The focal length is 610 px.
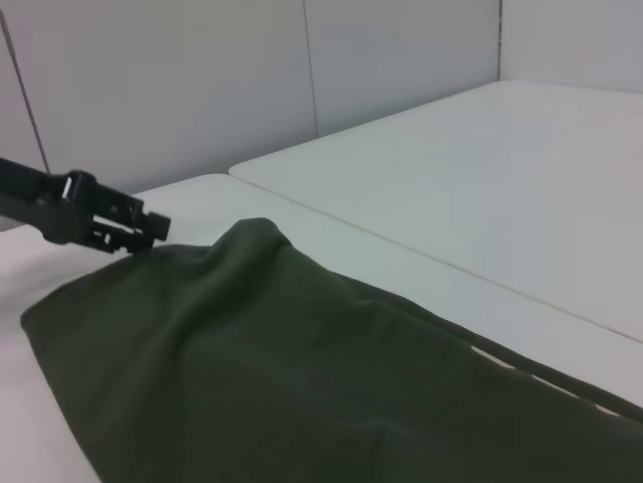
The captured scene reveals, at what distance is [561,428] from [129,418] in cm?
24.5

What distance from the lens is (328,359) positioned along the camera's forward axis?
397 mm

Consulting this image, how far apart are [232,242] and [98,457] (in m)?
0.24

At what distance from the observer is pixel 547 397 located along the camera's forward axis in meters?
0.35

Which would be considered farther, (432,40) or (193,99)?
(432,40)

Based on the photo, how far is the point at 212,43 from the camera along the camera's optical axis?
79.2 cm

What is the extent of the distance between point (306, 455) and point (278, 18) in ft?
2.17

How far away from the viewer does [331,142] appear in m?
0.88

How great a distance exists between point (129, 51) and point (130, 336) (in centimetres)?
42.6

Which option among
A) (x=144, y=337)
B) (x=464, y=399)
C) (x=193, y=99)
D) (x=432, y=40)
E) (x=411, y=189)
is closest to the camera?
(x=464, y=399)

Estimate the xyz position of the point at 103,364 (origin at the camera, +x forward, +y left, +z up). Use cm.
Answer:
(42.0, 15.3, -8.3)

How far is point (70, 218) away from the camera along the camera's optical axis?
1.668 feet

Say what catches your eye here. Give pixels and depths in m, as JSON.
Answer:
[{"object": "shirt", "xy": [302, 372], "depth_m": 0.387}]

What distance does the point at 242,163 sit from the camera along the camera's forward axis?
837 millimetres

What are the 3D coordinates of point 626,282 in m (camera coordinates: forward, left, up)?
(0.453, -0.220, -0.029)

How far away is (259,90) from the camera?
2.792ft

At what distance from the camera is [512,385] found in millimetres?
358

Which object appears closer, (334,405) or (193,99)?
(334,405)
